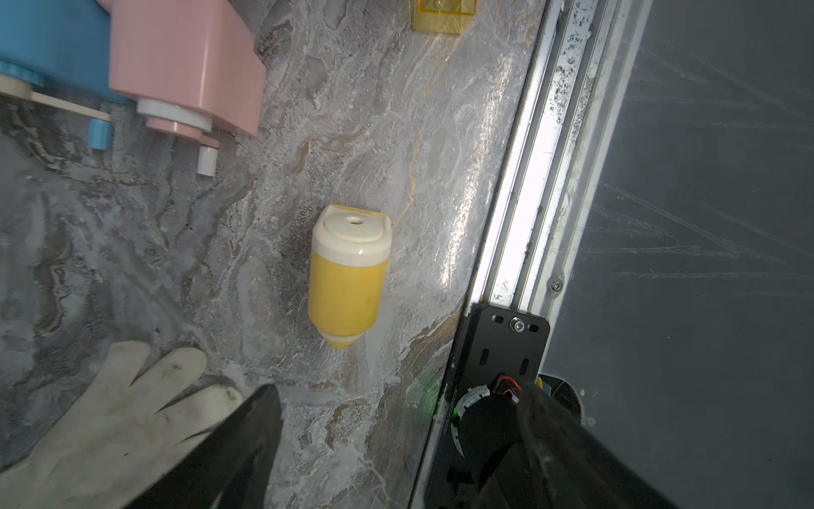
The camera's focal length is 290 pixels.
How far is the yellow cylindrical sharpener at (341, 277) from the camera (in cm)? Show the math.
Actual size ≈ 4.4 cm
Edge pixels: (310, 272), (383, 284)
Size in pixels = √((383 - 310)² + (284 - 272)²) = 74 px
Distance from the camera = focal length · actual size / size in pixels = 290 · 4.4 / 74 = 17.2 cm
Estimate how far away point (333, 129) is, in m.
0.235
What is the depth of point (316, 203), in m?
0.240
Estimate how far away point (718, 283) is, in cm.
28.5
